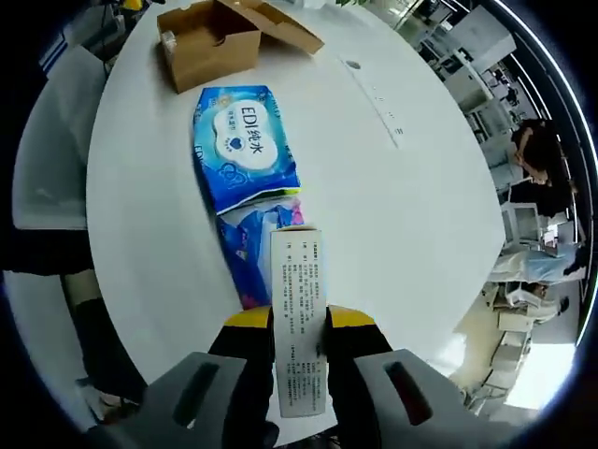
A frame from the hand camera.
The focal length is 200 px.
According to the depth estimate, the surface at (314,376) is 3.2 inches from the camera.
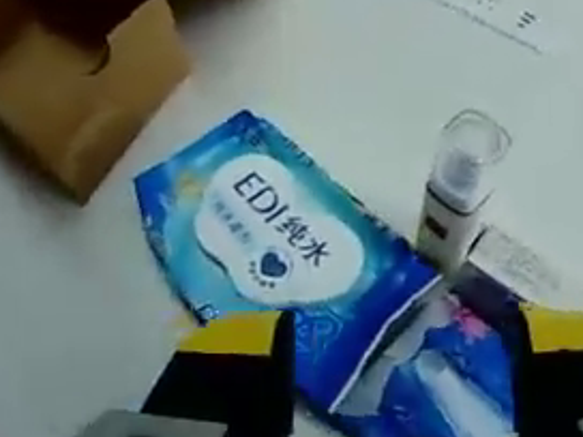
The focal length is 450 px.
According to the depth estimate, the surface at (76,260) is 12.6 inches from the camera.
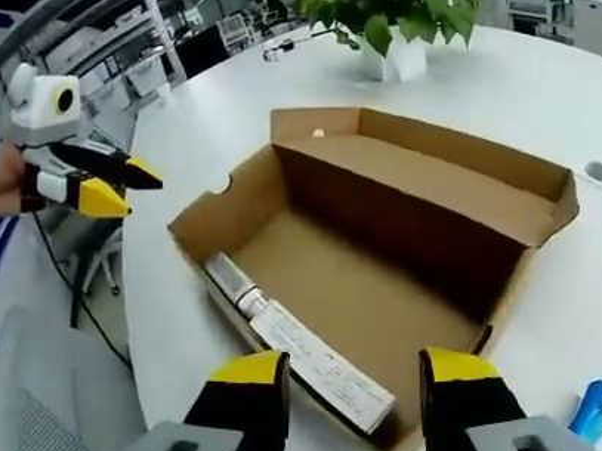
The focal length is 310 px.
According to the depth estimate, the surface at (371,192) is 10.1 inches from the camera.
